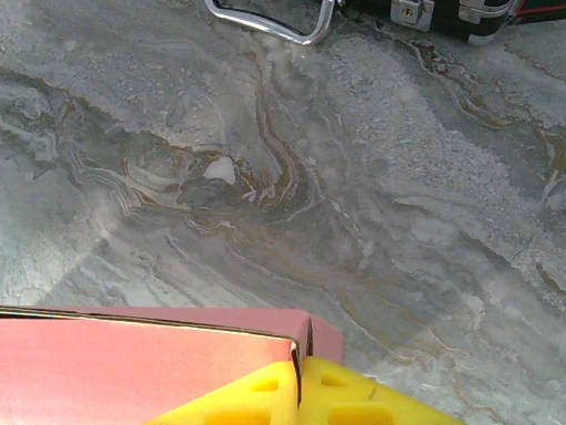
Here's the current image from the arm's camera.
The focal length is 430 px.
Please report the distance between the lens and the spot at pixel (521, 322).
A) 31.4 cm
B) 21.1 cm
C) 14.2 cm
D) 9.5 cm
B)
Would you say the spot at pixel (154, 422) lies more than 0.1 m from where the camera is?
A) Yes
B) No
B)
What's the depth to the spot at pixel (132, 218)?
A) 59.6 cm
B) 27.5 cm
B)
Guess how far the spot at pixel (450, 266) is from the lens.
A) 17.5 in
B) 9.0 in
B)
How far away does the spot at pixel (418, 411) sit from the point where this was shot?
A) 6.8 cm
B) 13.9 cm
A)
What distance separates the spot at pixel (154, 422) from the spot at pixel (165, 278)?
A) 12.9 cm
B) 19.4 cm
B)
